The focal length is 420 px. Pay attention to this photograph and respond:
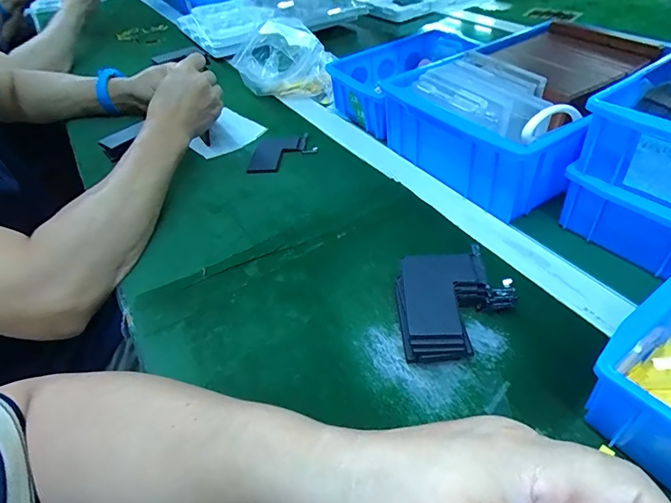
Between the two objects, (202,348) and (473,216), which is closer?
(202,348)

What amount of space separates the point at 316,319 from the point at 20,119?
66.4 cm

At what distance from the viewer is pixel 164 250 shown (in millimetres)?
414

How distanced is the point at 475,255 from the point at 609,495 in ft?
0.695

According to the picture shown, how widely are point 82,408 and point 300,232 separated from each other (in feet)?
0.773

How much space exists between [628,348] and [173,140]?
460mm

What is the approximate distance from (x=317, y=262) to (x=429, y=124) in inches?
7.36

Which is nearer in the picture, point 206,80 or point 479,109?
point 479,109

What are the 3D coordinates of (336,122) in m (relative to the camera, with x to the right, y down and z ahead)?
(0.001, -0.181, 0.588)

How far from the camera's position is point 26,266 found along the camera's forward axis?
1.098ft

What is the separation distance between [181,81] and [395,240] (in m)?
0.310

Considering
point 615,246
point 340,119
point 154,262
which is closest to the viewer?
point 615,246

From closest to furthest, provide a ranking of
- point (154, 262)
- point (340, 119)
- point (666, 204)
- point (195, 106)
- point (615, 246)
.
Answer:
point (666, 204)
point (615, 246)
point (154, 262)
point (195, 106)
point (340, 119)

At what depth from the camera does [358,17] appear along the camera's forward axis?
2.956 feet

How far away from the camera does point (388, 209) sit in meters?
0.435

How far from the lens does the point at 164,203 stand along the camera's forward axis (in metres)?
0.456

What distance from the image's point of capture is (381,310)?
33.8 centimetres

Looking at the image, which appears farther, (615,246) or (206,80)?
(206,80)

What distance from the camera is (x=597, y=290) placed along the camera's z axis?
338mm

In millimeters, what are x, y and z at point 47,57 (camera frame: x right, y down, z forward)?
(-534, -360, 776)

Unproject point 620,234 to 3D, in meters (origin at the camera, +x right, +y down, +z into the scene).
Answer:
(0.235, -0.014, 0.345)

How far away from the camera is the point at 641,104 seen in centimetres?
34.1

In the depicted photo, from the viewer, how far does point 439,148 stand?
1.426 ft
